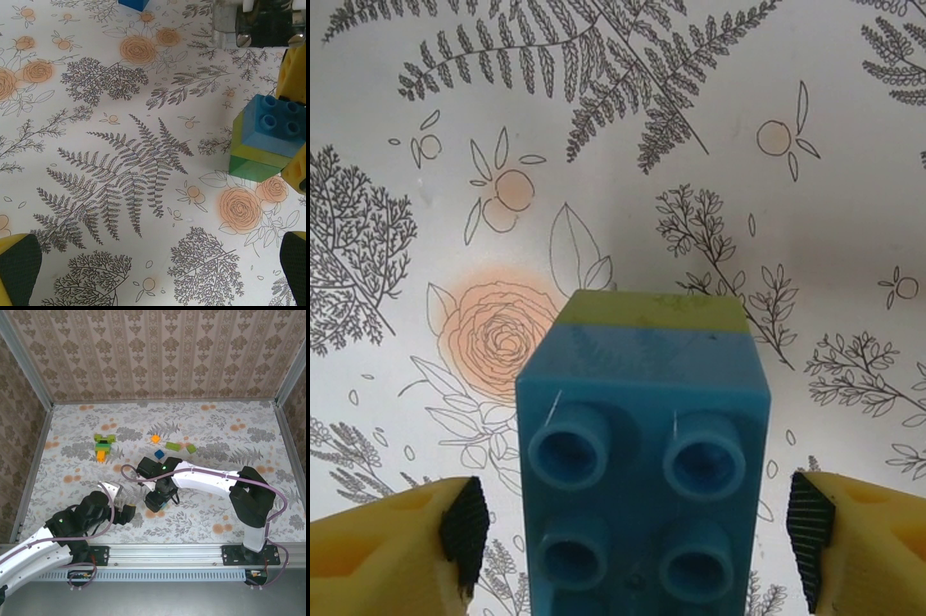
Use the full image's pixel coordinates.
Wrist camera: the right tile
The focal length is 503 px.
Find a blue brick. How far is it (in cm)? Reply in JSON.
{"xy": [647, 475], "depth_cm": 6.3}
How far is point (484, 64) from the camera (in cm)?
12.2
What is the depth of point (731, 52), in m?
0.116
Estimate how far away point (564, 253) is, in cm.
13.6
